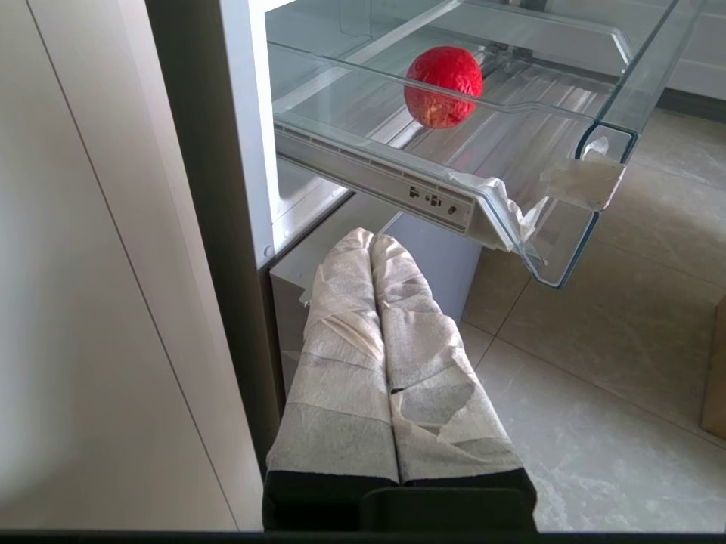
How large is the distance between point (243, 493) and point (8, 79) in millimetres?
623

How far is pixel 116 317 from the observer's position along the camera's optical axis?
13.24 inches

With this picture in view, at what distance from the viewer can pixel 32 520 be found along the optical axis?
1.119 feet

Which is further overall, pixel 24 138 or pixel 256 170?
pixel 256 170

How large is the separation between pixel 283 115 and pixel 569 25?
17.81 inches

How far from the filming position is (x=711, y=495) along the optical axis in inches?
44.27

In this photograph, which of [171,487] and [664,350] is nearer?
[171,487]

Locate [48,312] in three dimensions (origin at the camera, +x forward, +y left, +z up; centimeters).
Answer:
(28.5, 19.3, -2.5)

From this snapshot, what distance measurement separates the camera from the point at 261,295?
1.511 feet

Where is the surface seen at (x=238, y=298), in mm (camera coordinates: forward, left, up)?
(471, 122, -25)

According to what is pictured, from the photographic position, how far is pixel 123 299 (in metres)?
0.337

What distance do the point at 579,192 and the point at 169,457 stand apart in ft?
1.425

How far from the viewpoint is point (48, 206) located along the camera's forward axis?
0.259 meters

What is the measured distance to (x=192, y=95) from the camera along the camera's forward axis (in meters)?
0.327

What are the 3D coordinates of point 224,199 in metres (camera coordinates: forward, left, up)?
(0.391, 0.113, 0.059)

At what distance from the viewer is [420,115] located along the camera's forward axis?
49.0cm

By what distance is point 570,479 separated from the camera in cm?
112.8

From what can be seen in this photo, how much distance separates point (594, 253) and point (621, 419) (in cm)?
59.2

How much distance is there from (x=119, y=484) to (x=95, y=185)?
0.935 feet

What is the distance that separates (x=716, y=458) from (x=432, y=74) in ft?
3.916

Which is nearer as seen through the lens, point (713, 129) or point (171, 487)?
point (171, 487)

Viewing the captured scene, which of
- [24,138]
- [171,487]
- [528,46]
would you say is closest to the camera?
[24,138]

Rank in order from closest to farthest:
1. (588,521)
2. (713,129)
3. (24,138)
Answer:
(24,138) → (588,521) → (713,129)
